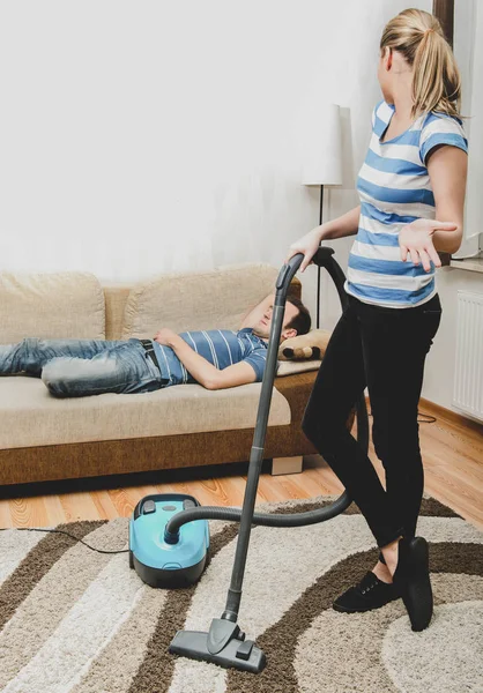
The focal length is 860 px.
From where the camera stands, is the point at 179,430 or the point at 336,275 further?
the point at 179,430

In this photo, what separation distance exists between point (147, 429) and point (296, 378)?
0.60m

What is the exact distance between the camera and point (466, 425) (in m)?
3.93

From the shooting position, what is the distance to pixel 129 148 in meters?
3.69

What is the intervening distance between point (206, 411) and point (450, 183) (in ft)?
5.09

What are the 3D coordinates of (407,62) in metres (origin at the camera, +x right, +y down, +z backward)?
(0.35, -0.60, -1.84)

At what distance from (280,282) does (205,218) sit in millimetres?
1945

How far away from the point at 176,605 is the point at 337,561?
52 cm

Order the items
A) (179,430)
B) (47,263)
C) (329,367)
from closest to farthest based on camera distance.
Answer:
(329,367)
(179,430)
(47,263)

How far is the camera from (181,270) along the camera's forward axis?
12.5ft

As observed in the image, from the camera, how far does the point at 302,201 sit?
4.04 m

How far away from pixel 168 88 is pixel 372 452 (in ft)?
5.82

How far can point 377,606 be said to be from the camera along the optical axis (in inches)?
86.2

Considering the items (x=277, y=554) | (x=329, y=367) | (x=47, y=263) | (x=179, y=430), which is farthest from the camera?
(x=47, y=263)

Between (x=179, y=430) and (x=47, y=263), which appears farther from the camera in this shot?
(x=47, y=263)

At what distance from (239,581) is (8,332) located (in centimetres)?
168

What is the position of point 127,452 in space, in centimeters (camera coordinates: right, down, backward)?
(-40, 37, -302)

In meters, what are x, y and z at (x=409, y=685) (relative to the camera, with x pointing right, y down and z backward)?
(0.37, 0.74, -1.88)

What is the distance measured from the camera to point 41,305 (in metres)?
3.34

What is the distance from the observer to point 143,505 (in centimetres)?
242

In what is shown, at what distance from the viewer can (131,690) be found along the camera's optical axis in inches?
72.5

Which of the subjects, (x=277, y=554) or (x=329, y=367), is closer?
(x=329, y=367)

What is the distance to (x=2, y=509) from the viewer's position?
2.87 metres
